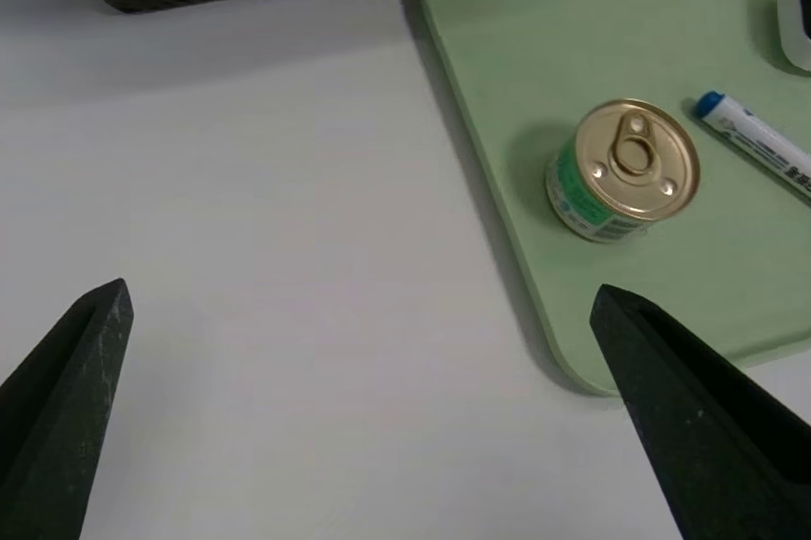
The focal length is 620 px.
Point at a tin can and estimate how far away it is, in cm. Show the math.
Location: (625, 167)
Edges: (553, 205), (686, 133)
Span in pixels = sqrt((686 - 553)^2 + (205 - 133)^2) = 151 px
Physical span: about 7.3 cm
Depth = focal length * physical span / span in pixels = 620 * 7.3 / 151 = 30.0 cm
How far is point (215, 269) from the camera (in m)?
0.303
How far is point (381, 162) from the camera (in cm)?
32.9
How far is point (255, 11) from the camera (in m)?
0.347
